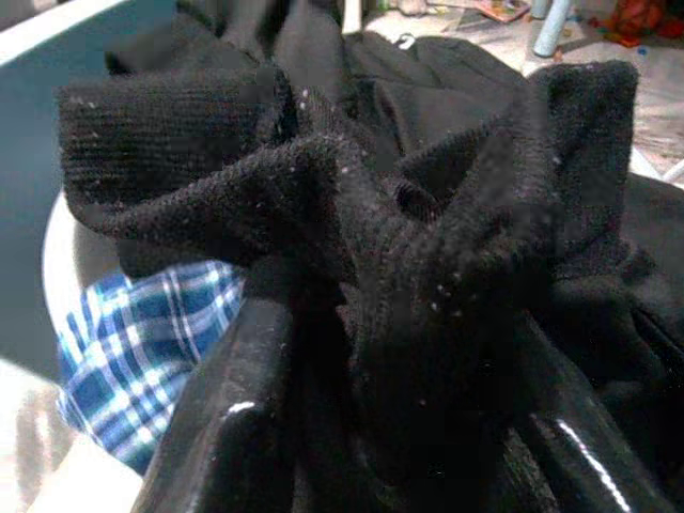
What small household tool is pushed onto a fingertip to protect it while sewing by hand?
A thimble
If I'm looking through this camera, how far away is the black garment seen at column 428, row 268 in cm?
It's about 5 centimeters away.
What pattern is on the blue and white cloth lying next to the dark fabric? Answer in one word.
Plaid
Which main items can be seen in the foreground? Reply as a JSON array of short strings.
["black knit fabric", "blue and white plaid cloth", "shiny black gripper fingers", "white rimmed container"]
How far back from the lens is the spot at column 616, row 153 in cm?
The spot at column 616, row 153 sits about 8 centimeters away.
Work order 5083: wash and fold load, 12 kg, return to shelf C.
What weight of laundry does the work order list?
12 kg
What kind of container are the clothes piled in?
A white tub or basket
